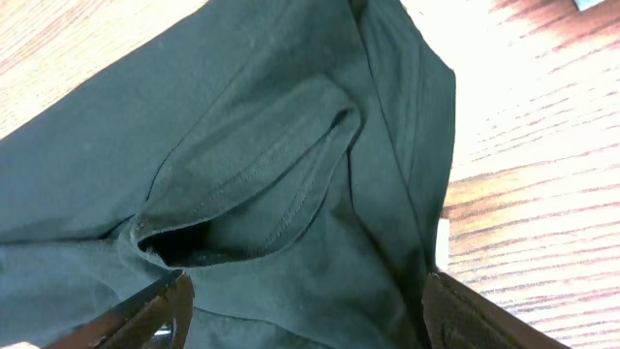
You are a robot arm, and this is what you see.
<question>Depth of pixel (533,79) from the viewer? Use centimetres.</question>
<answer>15</answer>
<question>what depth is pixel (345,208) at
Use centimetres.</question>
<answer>18</answer>
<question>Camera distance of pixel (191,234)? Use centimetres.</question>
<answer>21</answer>
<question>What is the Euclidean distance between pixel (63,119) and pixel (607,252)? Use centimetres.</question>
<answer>36</answer>
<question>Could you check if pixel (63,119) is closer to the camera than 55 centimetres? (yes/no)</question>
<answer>Yes</answer>
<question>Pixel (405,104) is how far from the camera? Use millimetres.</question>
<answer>167</answer>
